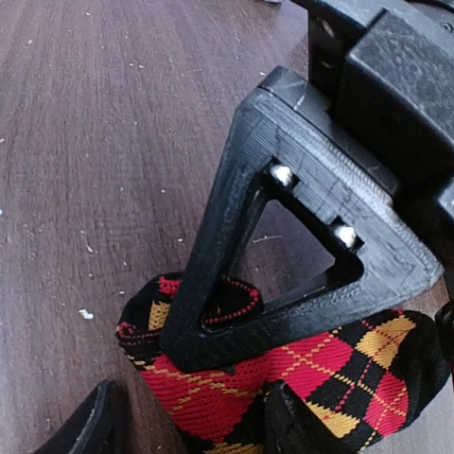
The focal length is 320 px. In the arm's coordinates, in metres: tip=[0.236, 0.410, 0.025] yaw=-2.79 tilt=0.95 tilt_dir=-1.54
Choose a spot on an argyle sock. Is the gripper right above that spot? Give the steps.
Argyle sock: pixel (364, 377)
Where the gripper would land: (192, 396)
Offset right in the picture ~ 0.093 m
Offset up in the picture ~ -0.002 m
Picture right, in the arm's axes = (cos(yaw), sin(yaw)) = (cos(-2.79), sin(-2.79)) = (-0.939, -0.344)
Picture up, in the arm's axes = (-sin(yaw), cos(yaw)) = (0.344, -0.939)
Move = offset right * picture right + offset up * picture up = 0.093 * (-0.939, -0.344) + (-0.002) * (0.344, -0.939) = (-0.088, -0.030) m
Target = tip + move = (0.236, 0.410) + (-0.088, -0.030) = (0.148, 0.380) m
Distance to move = sqrt((-0.088)**2 + (-0.030)**2) = 0.093 m
Lined up (within 0.02 m)? 0.093 >= 0.02, so no
